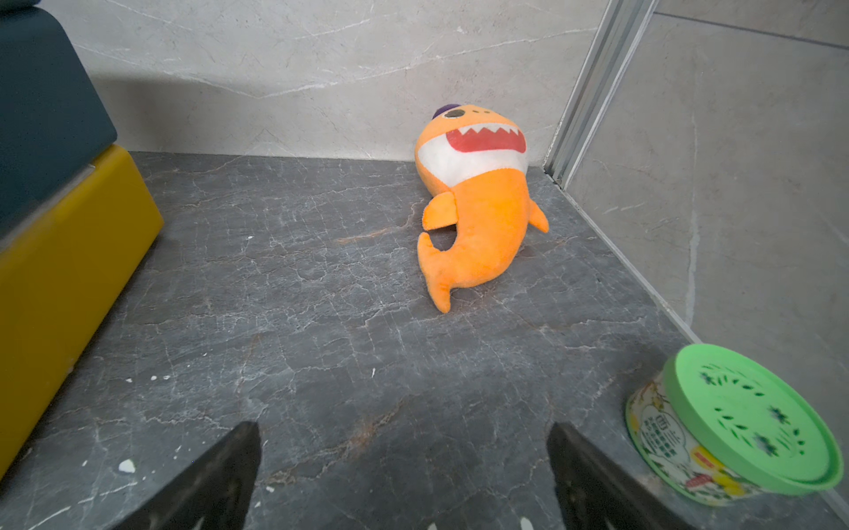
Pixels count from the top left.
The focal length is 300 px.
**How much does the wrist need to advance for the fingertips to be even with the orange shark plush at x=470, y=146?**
~23.7 cm

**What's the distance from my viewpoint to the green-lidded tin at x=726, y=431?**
~14.5 cm

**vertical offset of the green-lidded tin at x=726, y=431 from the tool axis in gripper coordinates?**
down 4.5 cm

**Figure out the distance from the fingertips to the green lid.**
~18.0 cm

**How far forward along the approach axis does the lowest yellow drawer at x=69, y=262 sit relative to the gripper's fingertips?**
~9.7 cm

